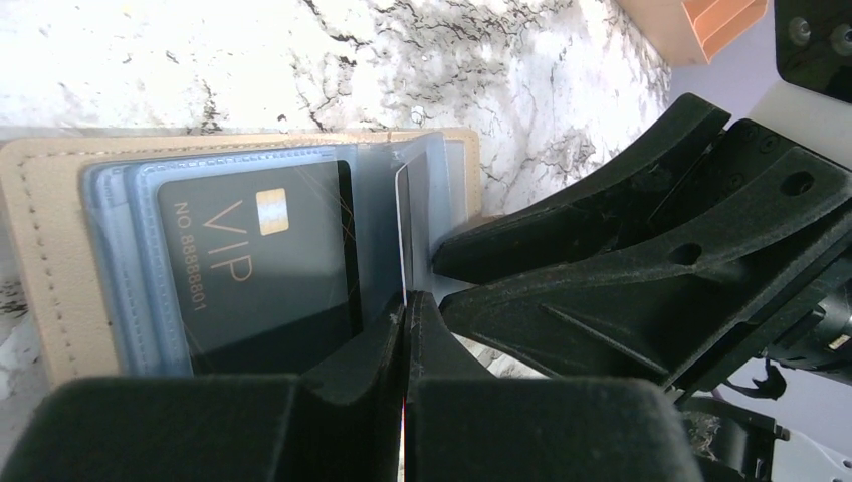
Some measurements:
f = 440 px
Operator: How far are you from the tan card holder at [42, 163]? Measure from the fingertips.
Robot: 10.1 cm
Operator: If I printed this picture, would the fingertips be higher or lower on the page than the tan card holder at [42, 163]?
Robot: lower
